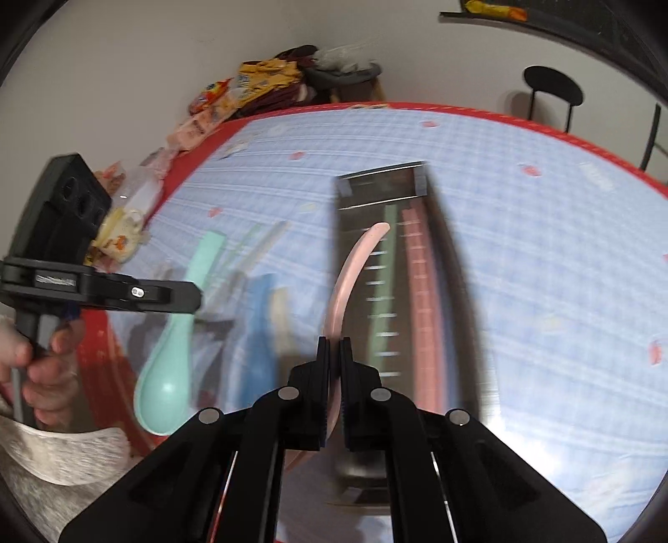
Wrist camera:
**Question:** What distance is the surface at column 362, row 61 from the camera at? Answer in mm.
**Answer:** 744 mm

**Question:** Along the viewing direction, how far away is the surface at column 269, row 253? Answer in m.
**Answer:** 0.282 m

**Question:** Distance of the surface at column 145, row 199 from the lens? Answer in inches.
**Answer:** 17.6 in

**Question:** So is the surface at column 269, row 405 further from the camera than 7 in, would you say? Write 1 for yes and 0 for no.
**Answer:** 0

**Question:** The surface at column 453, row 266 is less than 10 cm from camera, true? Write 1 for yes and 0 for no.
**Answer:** 0

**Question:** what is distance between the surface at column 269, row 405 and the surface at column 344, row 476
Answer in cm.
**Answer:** 12.7 cm

